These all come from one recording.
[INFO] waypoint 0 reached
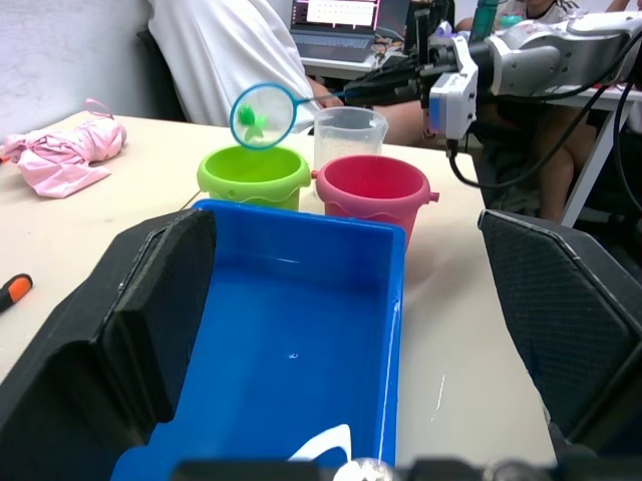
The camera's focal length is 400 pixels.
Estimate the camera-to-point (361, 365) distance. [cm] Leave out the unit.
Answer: 29.5
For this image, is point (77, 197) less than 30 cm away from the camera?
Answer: No.
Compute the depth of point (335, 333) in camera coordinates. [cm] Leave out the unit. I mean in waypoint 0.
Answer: 32.0
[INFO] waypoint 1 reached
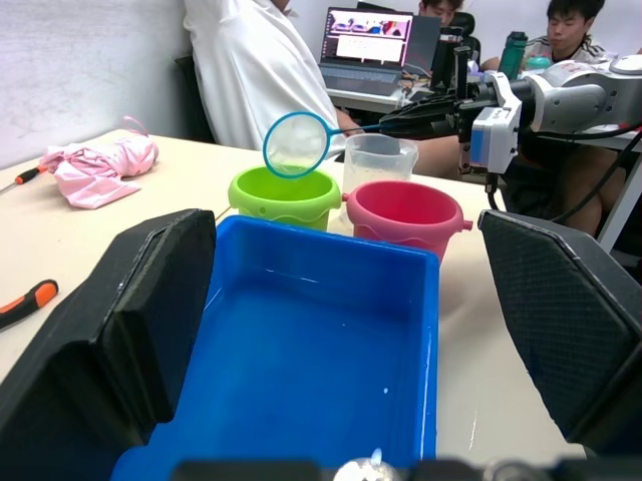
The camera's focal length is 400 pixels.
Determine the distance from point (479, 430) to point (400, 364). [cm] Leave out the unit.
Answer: 6.9
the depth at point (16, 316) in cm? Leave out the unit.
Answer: 33.3
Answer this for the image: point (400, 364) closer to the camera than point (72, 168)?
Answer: Yes.
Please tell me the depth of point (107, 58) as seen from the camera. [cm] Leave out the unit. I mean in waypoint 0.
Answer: 83.5
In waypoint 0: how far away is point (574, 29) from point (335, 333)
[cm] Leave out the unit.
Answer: 33.2
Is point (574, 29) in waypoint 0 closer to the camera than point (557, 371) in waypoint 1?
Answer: No.
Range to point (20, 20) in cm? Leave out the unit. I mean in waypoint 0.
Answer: 66.7
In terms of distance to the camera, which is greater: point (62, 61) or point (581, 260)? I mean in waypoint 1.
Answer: point (62, 61)
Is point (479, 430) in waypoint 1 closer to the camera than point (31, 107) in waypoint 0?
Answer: Yes.
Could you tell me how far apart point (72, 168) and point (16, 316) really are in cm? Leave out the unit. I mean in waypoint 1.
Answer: 27.2
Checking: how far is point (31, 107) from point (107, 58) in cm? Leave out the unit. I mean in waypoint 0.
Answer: 21.5
